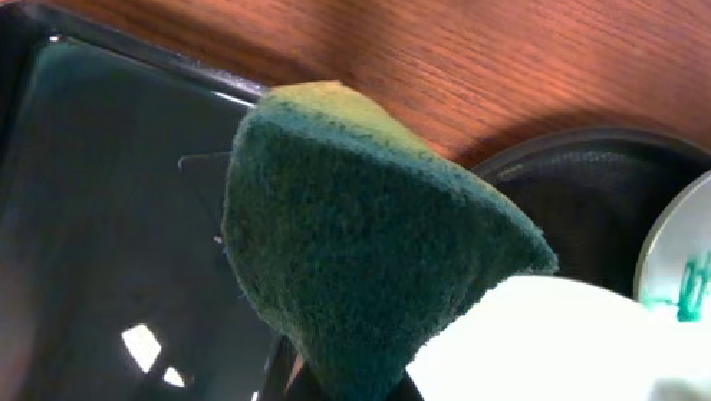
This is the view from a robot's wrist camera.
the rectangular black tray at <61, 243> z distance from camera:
0.25 m
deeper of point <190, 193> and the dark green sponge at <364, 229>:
point <190, 193>
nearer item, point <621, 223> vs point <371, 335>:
point <371, 335>
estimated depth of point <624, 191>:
0.31 m
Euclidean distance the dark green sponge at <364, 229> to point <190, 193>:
0.21 m
